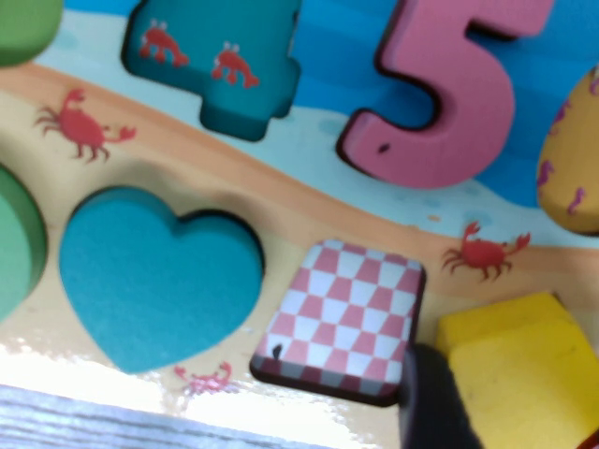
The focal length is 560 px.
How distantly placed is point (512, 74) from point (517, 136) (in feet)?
0.04

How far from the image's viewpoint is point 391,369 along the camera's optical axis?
0.382ft

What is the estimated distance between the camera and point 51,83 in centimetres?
9.0

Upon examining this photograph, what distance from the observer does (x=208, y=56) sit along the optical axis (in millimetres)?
94

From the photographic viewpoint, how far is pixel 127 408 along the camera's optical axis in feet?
0.36

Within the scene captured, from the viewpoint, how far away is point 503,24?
0.285 feet

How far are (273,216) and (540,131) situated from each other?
4.8cm

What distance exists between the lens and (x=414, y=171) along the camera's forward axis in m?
0.09

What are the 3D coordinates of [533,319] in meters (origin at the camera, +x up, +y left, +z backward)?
(-0.016, -0.044, -0.104)

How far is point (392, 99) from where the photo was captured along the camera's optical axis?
0.310ft

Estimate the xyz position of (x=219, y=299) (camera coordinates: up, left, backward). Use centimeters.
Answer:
(-1.2, 1.2, -9.7)

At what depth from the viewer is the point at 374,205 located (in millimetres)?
100

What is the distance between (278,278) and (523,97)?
5.2 cm

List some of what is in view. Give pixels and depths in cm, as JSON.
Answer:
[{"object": "teal heart", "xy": [150, 277], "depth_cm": 9.5}, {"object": "pink-checked cut-out", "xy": [348, 314], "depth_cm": 11.2}]
